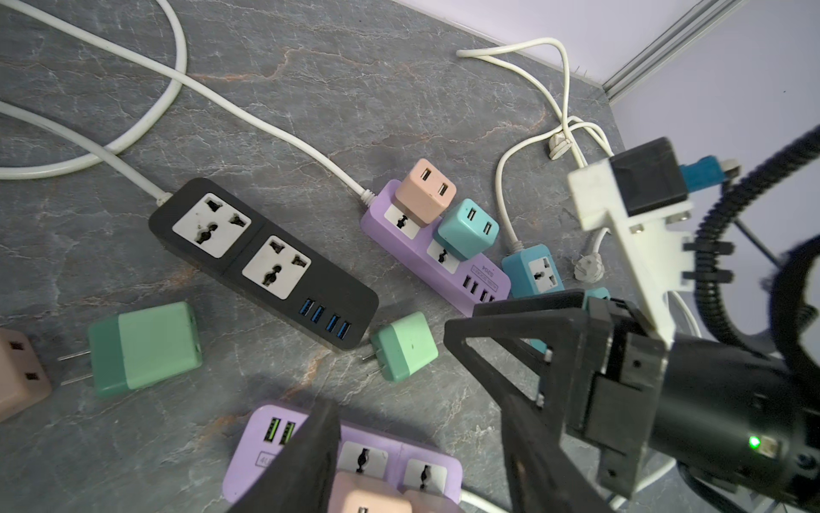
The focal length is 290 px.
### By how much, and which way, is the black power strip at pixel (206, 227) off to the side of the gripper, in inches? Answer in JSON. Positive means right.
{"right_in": -5.6}

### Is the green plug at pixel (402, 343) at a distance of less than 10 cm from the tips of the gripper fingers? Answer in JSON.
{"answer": false}

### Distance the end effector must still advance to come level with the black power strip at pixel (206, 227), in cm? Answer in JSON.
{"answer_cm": 12.4}

